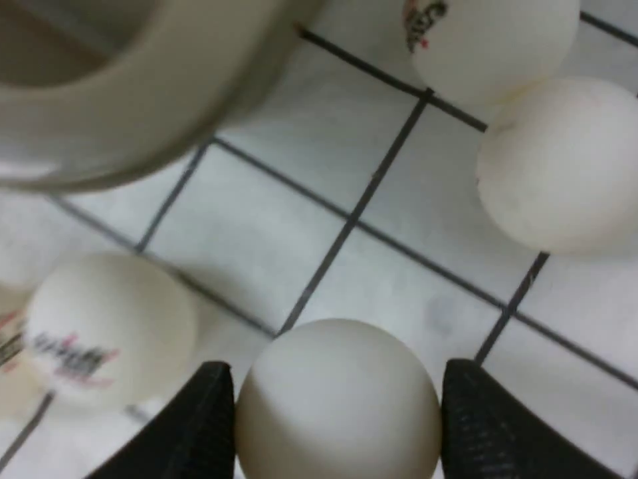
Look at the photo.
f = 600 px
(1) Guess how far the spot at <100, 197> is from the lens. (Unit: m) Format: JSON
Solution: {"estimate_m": 0.175}
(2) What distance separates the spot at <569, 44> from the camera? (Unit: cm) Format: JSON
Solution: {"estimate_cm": 13.9}
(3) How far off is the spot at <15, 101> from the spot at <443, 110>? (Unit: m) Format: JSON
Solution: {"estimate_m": 0.113}
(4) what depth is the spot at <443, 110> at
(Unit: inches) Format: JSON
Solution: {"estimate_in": 6.5}
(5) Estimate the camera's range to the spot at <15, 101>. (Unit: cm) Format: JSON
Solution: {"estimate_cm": 8.2}
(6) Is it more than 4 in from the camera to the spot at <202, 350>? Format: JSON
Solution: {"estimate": true}
